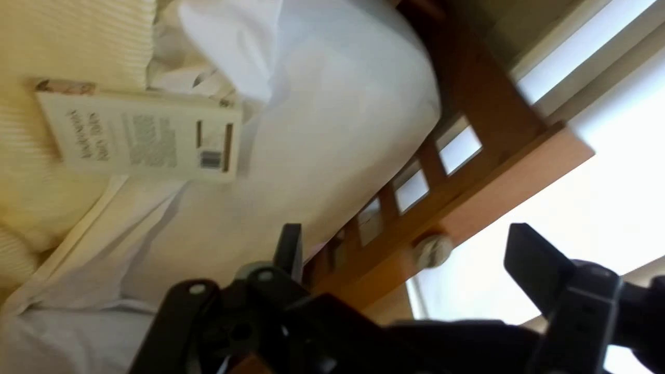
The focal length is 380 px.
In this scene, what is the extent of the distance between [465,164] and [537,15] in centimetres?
33.2

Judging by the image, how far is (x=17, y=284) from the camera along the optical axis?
644 millimetres

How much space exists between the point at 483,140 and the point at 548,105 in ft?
0.993

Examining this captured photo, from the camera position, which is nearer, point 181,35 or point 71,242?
point 181,35

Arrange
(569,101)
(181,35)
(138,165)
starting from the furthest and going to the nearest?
(569,101) > (138,165) > (181,35)

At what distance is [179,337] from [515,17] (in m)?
0.755

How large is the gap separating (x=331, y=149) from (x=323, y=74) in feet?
0.383

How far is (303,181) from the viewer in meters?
0.572

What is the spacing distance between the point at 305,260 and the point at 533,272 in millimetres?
631

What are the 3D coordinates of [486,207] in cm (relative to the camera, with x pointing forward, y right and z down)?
(46.2, 18.3, 2.2)

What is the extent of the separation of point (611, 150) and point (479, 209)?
342 millimetres

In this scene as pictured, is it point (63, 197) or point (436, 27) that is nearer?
point (63, 197)

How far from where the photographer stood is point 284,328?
98 mm

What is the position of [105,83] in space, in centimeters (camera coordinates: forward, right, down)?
(39.6, -23.9, -11.0)

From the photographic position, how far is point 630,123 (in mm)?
613

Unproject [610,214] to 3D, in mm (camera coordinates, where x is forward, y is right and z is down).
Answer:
(626, 452, 41)

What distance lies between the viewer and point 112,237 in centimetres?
59.7

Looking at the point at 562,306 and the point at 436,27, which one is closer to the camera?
the point at 562,306

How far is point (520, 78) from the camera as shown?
64.0 centimetres

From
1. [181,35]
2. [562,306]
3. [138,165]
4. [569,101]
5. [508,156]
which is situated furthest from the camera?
[569,101]

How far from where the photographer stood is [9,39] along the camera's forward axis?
1.114 ft

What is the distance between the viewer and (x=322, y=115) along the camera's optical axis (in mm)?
485

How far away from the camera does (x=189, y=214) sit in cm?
60.8
